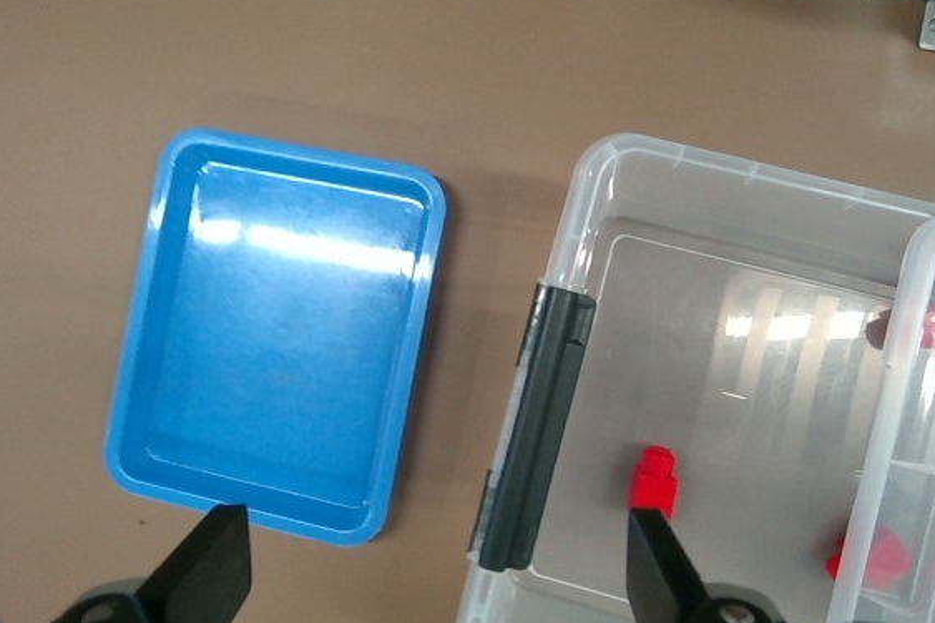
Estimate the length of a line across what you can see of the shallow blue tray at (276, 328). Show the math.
Physical size ≈ 26.1 cm
Edge pixels: (130, 308), (415, 364)
Apparent size = √((415 − 130)² + (364 − 308)²) = 290 px
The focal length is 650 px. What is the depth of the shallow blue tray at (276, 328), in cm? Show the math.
Depth = focal length × physical size ÷ apparent size = 650 × 26.1 ÷ 290 = 58.5 cm
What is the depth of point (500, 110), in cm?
56.9
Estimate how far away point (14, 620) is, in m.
0.609
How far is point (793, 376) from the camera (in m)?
0.544
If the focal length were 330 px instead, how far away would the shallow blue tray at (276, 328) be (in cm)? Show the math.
Depth = focal length × physical size ÷ apparent size = 330 × 26.1 ÷ 290 = 29.7 cm
